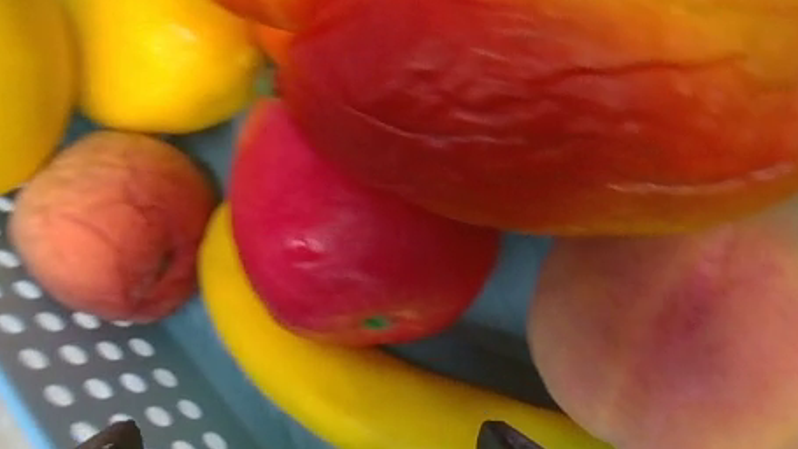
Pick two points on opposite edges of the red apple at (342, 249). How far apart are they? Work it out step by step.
Actual span ≈ 7.0 cm
Endpoints: (228, 181), (457, 318)
Span in pixels = √((457 − 228)² + (318 − 181)²) = 267 px
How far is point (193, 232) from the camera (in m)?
0.248
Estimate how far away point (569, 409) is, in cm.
18.1
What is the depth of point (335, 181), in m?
0.175
